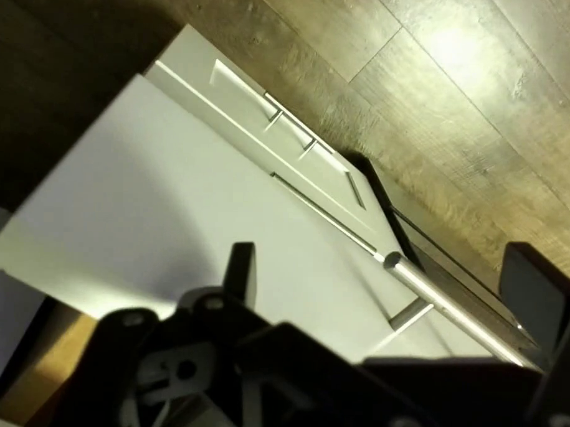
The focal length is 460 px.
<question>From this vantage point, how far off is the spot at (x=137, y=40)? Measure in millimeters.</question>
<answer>848 mm.</answer>
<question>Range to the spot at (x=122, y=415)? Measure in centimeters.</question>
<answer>8.1 cm.</answer>
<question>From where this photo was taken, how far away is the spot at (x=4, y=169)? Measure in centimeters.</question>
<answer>95.3 cm.</answer>
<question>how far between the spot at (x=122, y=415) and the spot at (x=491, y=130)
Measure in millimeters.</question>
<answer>1055 mm.</answer>
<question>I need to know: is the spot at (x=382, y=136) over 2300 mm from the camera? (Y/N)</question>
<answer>N.</answer>
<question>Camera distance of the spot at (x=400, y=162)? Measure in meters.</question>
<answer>1.020 m.</answer>
